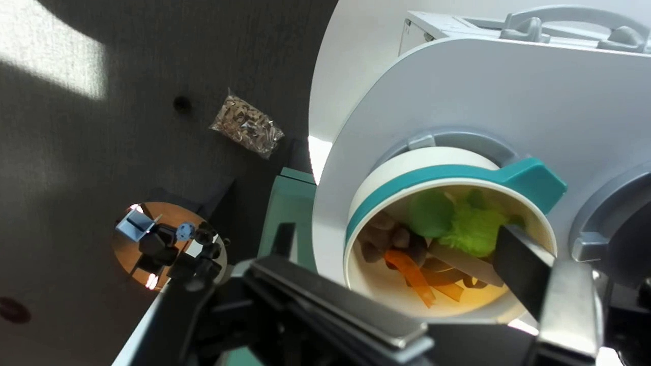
If I'm looking through this camera, how far away is the surface at 106,187 (feet)?
=> 5.8
Can you estimate how far the bowl located at 370,280 is from the surface at 77,96 (feet)? (Use n/a if it's out of view.)
=> 5.8
the camera and the surface at 49,76 less than 3.7 feet apart?
=> No
